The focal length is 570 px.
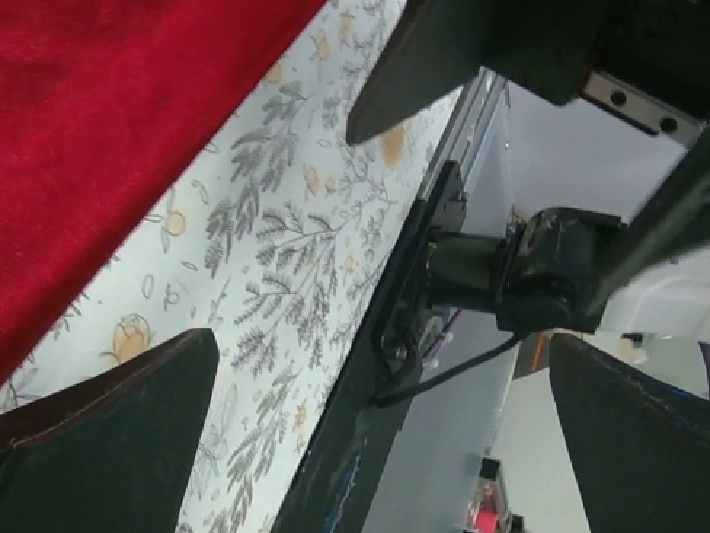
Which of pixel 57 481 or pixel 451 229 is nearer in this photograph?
pixel 57 481

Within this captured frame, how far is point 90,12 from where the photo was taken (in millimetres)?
176

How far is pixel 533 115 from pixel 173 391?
2.091ft

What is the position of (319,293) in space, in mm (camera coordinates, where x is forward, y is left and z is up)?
(323, 20, -15)

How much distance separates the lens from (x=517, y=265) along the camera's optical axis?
1.335ft

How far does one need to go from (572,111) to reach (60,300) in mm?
611

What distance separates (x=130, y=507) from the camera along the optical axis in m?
0.103

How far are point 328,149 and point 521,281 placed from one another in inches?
6.87

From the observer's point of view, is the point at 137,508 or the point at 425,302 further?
the point at 425,302

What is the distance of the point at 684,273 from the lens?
37.0 cm

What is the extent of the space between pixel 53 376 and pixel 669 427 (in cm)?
17.0

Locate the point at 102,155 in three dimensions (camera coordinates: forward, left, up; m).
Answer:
(0.185, 0.080, 0.035)

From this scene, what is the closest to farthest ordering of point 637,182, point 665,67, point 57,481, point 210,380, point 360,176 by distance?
point 57,481 → point 210,380 → point 665,67 → point 360,176 → point 637,182

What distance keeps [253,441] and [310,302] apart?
0.258ft

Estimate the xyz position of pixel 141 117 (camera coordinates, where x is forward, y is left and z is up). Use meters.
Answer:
(0.197, 0.072, 0.050)

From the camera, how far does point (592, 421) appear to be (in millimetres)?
115

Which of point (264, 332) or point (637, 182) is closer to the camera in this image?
point (264, 332)

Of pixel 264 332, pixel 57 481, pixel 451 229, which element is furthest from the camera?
pixel 451 229

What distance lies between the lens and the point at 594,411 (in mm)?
114

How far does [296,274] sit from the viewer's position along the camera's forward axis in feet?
0.982

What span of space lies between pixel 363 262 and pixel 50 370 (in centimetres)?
21.8

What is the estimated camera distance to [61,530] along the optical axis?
0.082 m

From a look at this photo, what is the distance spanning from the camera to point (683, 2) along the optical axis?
176 mm
